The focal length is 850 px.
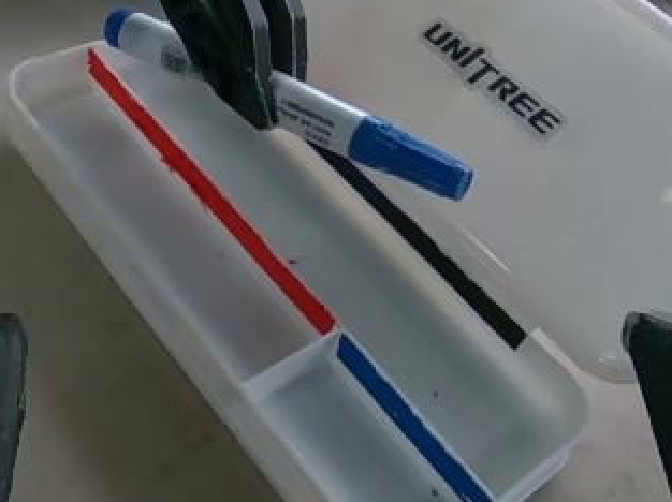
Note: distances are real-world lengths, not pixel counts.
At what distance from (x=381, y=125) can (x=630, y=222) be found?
3.02 inches

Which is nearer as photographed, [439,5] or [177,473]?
[177,473]

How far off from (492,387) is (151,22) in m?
0.152

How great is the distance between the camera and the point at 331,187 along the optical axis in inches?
11.21

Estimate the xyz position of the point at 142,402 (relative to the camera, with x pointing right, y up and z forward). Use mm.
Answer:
(-52, -41, 223)

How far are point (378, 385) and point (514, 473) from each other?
0.142 feet

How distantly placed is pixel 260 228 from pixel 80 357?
0.241 feet

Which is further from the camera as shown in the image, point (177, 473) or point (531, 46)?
point (531, 46)

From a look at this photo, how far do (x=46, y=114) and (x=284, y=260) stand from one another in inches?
3.73

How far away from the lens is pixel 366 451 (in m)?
0.230

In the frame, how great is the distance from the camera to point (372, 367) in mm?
241

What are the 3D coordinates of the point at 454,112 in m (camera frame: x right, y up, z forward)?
(0.036, 0.043, 0.271)

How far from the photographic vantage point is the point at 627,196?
0.249 m

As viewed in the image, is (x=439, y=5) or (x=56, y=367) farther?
(x=439, y=5)

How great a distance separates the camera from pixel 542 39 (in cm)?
26.2

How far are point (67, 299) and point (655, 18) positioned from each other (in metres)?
0.185

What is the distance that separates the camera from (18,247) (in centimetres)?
24.3

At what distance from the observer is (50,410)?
215 mm

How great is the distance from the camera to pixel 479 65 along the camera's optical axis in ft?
0.883

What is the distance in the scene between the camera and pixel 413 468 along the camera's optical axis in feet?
0.757

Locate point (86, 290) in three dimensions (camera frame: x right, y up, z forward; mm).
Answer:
(-72, -12, 240)
